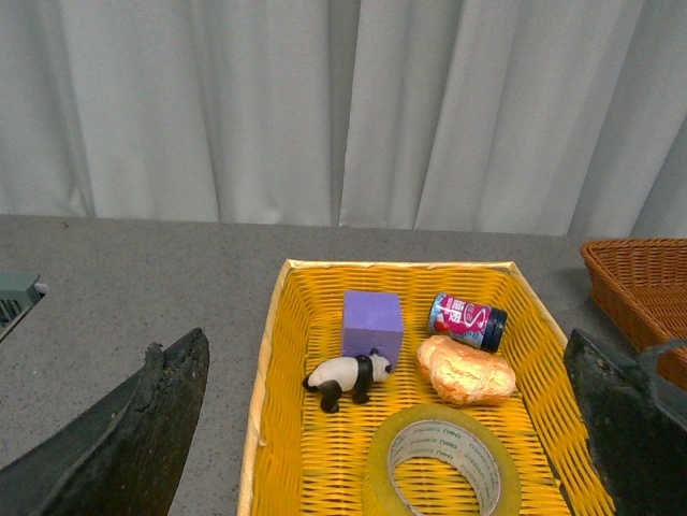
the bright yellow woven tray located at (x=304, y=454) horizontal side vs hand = left
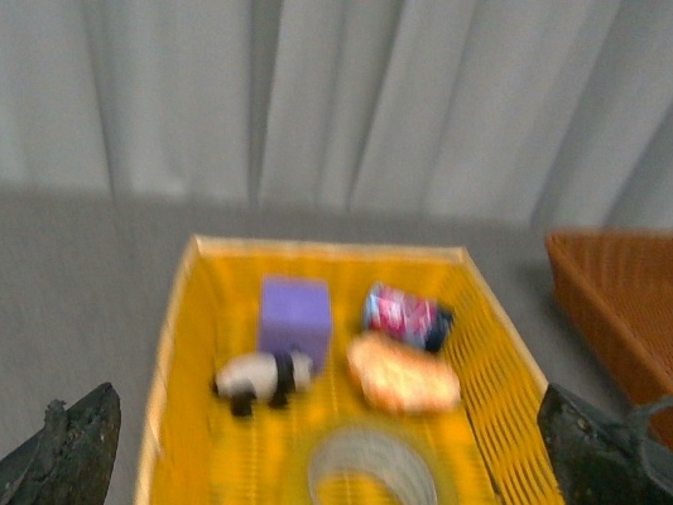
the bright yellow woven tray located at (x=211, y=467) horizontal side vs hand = left
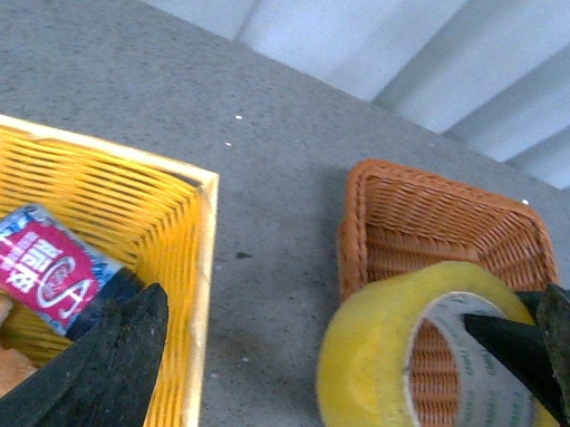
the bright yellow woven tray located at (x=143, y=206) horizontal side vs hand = left
